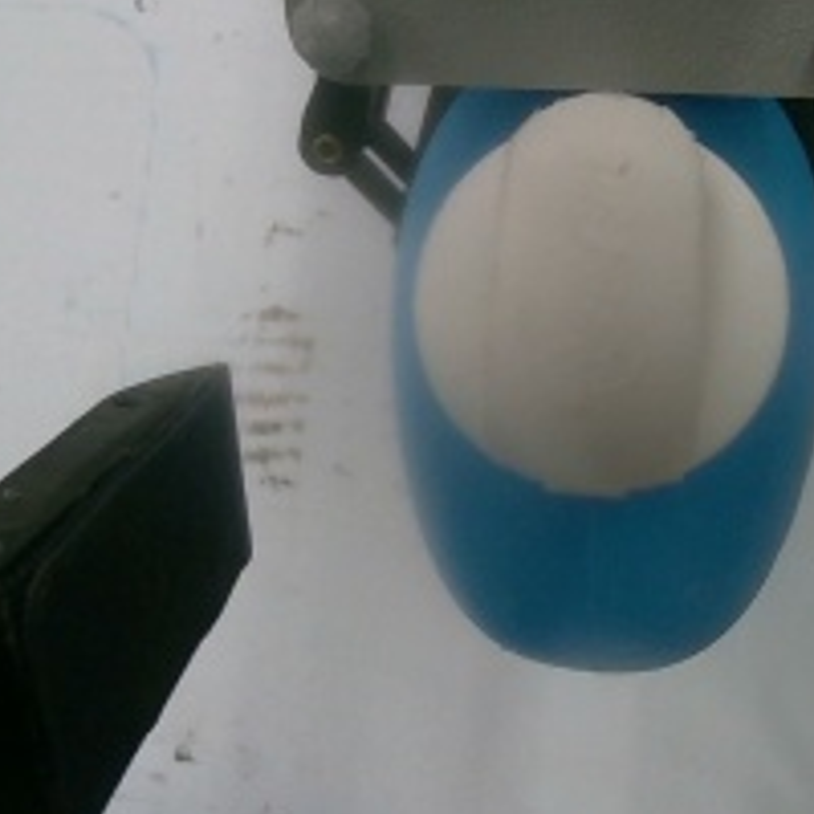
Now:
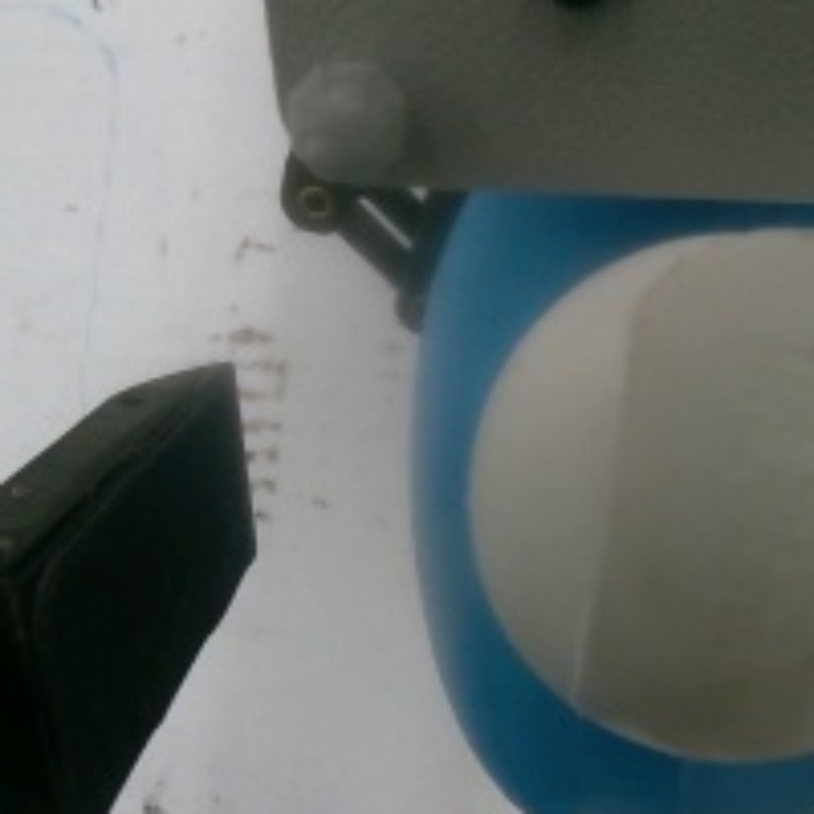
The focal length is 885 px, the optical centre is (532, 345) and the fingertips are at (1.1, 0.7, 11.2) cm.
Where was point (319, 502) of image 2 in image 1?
[341, 470]
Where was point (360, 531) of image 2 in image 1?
[380, 496]
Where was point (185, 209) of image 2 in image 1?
[219, 195]
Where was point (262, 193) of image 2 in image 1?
[289, 178]
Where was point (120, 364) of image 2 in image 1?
[158, 340]
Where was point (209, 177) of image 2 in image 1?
[241, 165]
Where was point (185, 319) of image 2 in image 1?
[218, 298]
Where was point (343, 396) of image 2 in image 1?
[364, 369]
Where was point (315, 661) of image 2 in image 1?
[337, 620]
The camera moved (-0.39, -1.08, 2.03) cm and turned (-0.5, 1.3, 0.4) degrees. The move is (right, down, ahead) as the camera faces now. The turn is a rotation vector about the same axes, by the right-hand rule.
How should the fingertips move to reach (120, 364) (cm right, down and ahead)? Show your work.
Match in image 1: (158, 340)
Lens distortion: small
Corrected for the turn = (158, 340) rotated by (0.5, -1.3, -0.4) degrees = (134, 335)
Parallax in y = 335 - 364 = -29 px
Pixels from centre = 335 - 345 = -10 px
Depth = (focal length * move down - pixels from centre * move ahead) / parallax = (885 * (-1.08) - (-10) * 2.03) / (-29) = (-955.8 - (-20.3)) / (-29) = -935.5 / (-29) = 32.3 cm
Right of the camera ~ -15.2 cm
Down from the camera ~ 0.7 cm
Offset = (right, down, depth) - fingertips = (-15.2, 0.7, 32.3) - (1.1, 0.7, 11.2) = (-16.3, 0.0, 21.1) cm
Is that point where the fingertips would close? no
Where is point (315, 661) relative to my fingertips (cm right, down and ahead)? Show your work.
Match in image 1: (337, 620)
Lens distortion: small
Corrected for the turn = (337, 620) rotated by (0.5, -1.3, -0.4) degrees = (318, 614)
Parallax in y = 614 - 661 = -47 px
Pixels from centre = 614 - 345 = 269 px
Depth = (focal length * move down - pixels from centre * move ahead) / parallax = (885 * (-1.08) - 269 * 2.03) / (-47) = (-955.8 - 546.07) / (-47) = -1501.87 / (-47) = 32.0 cm
Right of the camera = (x - centre x) * depth / focal length = (315 - 532) * 32.0 / 885 = -7.8 cm
Down from the camera = (y - centre y) * depth / focal length = (661 - 345) * 32.0 / 885 = 11.4 cm
Offset = (right, down, depth) - fingertips = (-7.8, 11.4, 32.0) - (1.1, 0.7, 11.2) = (-8.9, 10.7, 20.8) cm
Is that point where the fingertips would close? no
